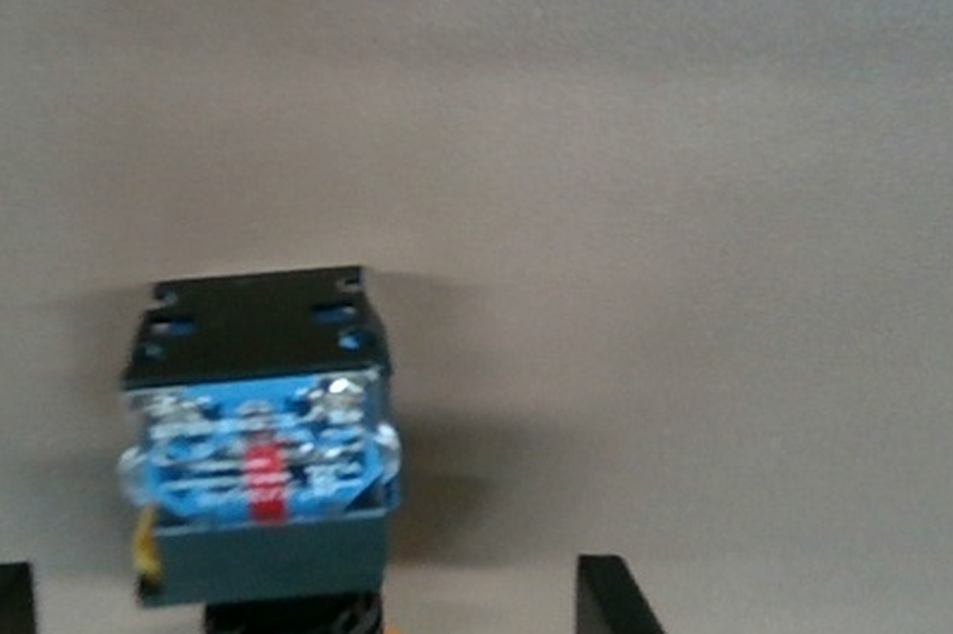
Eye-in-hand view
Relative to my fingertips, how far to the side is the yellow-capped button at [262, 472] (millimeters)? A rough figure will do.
4 mm to the left
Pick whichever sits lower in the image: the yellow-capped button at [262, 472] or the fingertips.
the fingertips
